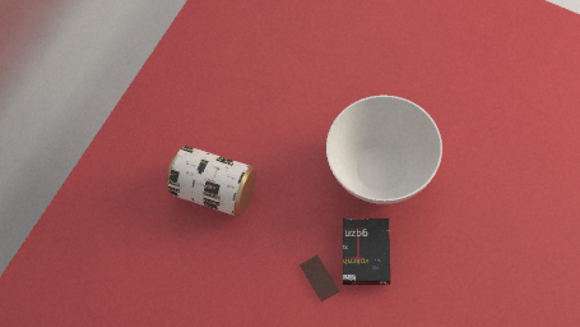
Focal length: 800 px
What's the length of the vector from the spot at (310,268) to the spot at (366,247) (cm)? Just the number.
8.5
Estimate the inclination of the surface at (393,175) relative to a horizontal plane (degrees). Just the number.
0
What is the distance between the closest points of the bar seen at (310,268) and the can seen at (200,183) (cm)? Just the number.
11.0
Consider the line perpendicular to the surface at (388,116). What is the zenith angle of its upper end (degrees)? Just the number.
61
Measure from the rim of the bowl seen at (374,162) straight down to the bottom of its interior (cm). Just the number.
7.5
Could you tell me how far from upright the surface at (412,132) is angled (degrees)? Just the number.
33
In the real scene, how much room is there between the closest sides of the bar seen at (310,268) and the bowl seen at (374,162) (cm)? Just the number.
9.9
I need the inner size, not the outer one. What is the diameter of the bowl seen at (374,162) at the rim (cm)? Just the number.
15.5
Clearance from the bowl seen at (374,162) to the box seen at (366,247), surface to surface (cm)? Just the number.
2.4
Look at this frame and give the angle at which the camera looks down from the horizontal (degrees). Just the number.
66
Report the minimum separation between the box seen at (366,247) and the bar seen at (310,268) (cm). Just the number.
0.9
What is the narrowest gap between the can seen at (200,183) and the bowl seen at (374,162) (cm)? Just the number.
10.6
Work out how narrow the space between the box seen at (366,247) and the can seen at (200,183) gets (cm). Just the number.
13.9
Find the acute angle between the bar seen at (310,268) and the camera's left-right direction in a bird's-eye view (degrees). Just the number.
61
